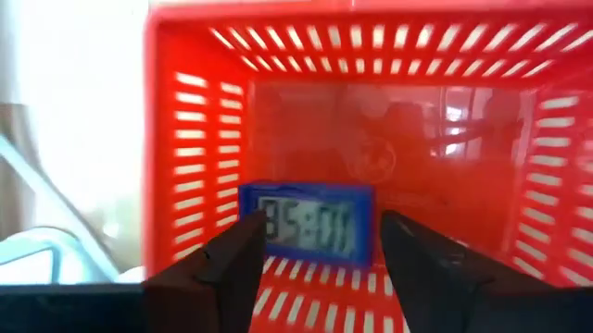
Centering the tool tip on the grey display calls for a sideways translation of 0.005 metres to the left.
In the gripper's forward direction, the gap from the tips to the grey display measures 0.024 metres.
